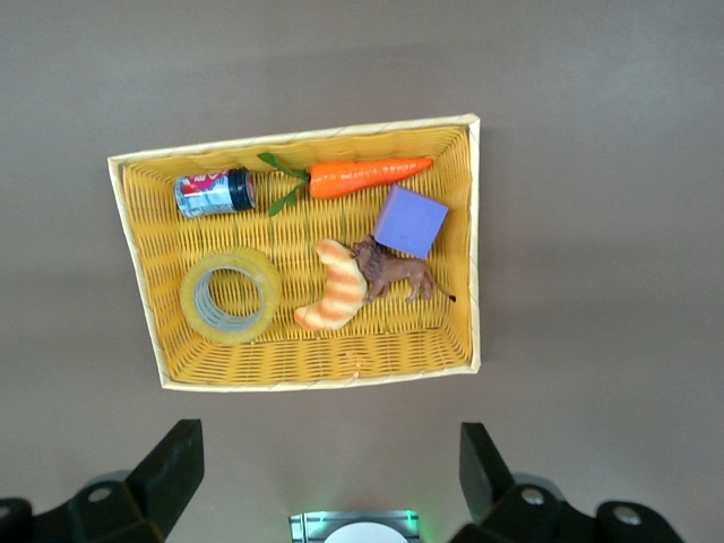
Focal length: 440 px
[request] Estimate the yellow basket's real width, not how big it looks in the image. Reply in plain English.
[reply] About 14.9 inches, judging by the image.
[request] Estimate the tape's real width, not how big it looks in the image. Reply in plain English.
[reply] About 4.5 inches, judging by the image.
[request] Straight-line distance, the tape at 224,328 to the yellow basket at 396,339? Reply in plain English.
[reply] I get 8.3 inches.
